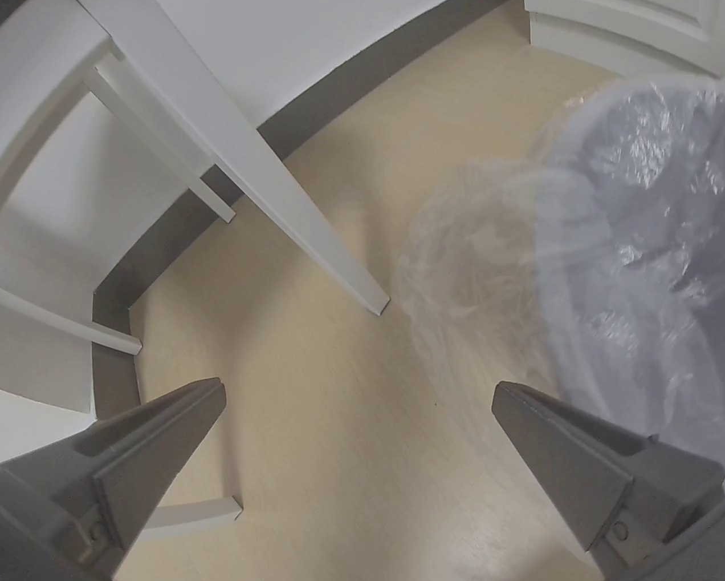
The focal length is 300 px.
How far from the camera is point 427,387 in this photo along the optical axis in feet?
1.019

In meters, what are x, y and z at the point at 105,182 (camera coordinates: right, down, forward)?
(-0.445, -0.169, 0.380)

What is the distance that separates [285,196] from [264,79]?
0.426m

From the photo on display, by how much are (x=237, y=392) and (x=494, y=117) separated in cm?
58.7

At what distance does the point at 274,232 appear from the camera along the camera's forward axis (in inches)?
19.27

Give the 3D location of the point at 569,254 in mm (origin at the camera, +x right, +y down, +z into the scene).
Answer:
(68, -10, 85)

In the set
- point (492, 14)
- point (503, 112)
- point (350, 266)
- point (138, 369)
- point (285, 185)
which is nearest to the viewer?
point (285, 185)

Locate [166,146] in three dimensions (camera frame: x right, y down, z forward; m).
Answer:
(-0.314, -0.217, 0.375)

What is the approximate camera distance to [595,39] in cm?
32.6

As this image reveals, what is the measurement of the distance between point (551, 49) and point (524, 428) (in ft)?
2.390

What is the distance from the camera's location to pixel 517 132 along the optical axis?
39.1cm

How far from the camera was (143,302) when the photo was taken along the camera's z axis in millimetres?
557

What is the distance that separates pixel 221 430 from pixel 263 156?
0.383m

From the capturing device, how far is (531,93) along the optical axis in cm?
40.7

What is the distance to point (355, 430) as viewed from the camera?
32.0 cm

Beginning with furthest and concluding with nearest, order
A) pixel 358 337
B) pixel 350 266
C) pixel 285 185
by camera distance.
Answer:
1. pixel 358 337
2. pixel 350 266
3. pixel 285 185

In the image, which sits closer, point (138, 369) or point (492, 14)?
point (138, 369)

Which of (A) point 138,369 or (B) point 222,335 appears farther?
(A) point 138,369

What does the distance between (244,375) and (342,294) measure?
0.590 ft

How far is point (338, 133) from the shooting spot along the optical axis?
0.539 meters

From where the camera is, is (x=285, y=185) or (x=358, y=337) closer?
(x=285, y=185)

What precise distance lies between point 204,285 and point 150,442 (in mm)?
506

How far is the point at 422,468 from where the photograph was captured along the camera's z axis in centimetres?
28.2
